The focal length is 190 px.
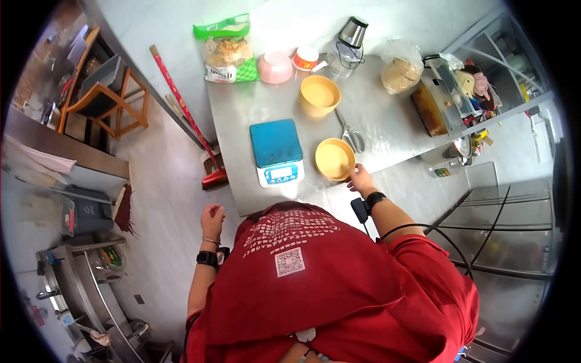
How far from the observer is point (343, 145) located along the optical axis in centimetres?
61.4

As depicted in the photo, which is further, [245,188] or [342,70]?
[342,70]

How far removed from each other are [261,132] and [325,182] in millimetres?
269

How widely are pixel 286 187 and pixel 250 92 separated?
1.320 feet

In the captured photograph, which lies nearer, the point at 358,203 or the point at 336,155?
the point at 358,203

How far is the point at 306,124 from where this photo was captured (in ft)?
2.134

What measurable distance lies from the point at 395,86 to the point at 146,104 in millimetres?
1990

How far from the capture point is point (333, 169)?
2.071 ft

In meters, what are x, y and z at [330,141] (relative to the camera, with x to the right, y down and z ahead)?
(0.160, -0.147, 0.605)

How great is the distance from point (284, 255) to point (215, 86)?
27.35 inches

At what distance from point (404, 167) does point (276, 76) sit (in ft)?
5.088

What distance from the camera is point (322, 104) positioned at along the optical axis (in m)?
0.601

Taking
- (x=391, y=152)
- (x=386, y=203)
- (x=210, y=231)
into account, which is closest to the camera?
(x=386, y=203)

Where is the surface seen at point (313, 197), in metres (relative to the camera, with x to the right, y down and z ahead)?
(0.242, 0.101, 1.504)

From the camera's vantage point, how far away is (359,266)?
0.185m

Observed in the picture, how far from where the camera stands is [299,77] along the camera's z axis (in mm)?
680

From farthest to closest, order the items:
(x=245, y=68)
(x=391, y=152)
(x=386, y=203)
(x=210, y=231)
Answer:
(x=391, y=152)
(x=245, y=68)
(x=210, y=231)
(x=386, y=203)

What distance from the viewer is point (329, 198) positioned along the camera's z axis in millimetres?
1457

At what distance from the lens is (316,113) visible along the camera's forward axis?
24.76 inches

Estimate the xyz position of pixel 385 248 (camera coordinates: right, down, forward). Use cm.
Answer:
(14.2, 8.9, 22.1)

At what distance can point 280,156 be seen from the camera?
56.6 cm

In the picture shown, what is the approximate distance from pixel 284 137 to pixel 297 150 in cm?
5.8

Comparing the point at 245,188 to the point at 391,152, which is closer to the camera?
the point at 245,188
